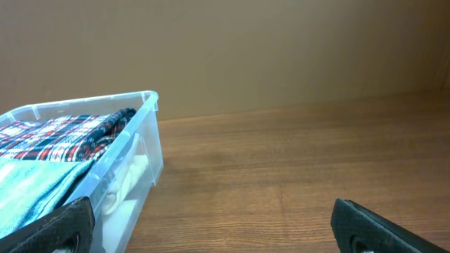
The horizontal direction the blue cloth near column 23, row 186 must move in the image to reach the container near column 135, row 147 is right.
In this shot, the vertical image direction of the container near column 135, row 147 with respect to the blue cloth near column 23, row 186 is up.
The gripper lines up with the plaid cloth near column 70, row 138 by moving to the left.
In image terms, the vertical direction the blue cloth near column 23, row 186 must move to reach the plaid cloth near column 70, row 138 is up.
